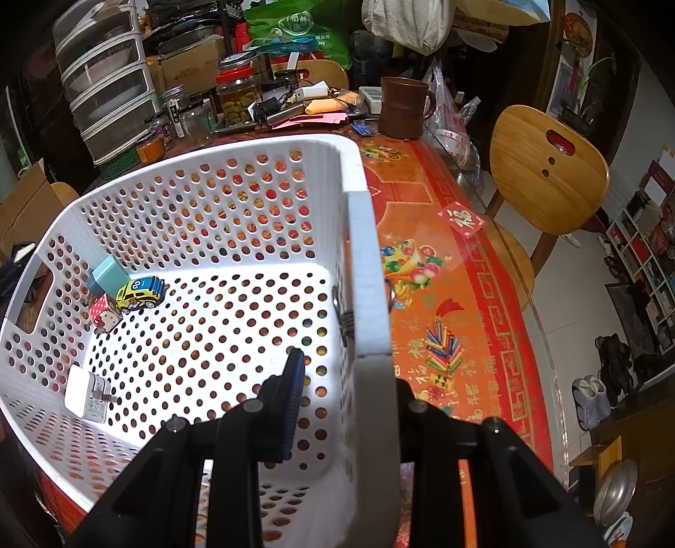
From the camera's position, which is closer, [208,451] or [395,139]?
[208,451]

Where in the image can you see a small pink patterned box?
(106,318)

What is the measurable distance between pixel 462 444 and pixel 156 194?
0.253 metres

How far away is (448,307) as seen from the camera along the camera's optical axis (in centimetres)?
21.6

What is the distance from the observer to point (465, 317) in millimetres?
210

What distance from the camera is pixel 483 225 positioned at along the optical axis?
0.908 feet

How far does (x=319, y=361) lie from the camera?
18.4cm

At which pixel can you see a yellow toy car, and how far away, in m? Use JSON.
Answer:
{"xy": [141, 293], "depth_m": 0.199}

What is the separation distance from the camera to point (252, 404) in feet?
0.249

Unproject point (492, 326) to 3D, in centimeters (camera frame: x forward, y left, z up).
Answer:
(20.4, -14.5, -3.3)

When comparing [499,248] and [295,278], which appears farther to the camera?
[499,248]

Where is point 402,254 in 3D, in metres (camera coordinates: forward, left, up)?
(0.252, -0.068, 0.035)

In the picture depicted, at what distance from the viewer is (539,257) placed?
673mm

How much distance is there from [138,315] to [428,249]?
12.13 inches

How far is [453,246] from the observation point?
257mm

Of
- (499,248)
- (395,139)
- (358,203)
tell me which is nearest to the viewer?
(358,203)

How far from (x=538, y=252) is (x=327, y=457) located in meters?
0.905

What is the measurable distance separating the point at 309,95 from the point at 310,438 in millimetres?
573

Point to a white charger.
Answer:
(89, 398)

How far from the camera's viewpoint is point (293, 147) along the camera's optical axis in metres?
0.149

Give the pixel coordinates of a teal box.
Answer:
(111, 274)
